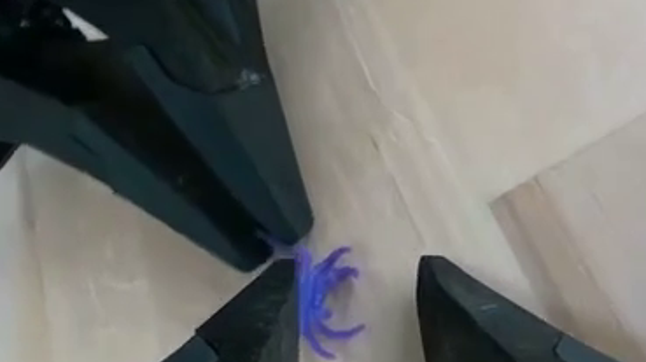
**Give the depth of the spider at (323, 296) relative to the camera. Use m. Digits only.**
0.125

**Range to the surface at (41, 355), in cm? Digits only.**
16.8

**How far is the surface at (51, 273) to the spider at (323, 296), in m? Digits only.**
0.098

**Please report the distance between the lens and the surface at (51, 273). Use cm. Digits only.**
17.5

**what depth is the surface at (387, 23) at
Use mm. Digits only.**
134

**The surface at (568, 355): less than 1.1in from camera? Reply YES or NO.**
NO.

